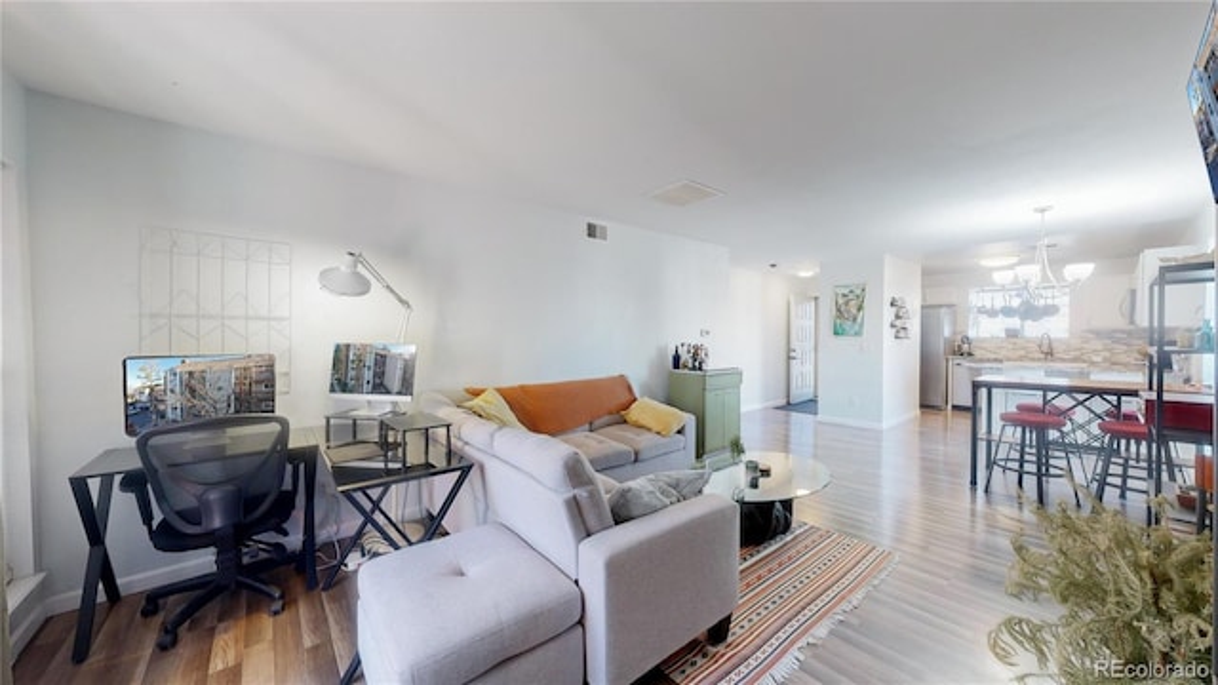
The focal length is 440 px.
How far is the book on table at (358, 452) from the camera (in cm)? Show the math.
Edges: (324, 454), (385, 454)
True span ≈ 30.4 cm
Span in the image = 385 - 324 = 61 px
Depth = focal length · true span / span in the image = 440 · 30.4 / 61 = 219.3 cm
